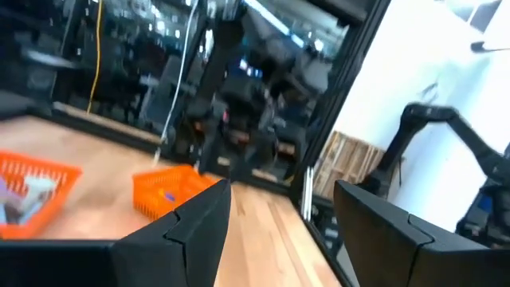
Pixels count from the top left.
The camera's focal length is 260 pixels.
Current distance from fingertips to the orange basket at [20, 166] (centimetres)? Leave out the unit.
42.4

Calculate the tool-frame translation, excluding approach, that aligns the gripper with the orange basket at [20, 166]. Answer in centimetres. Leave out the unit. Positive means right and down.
[-34.4, 9.3]

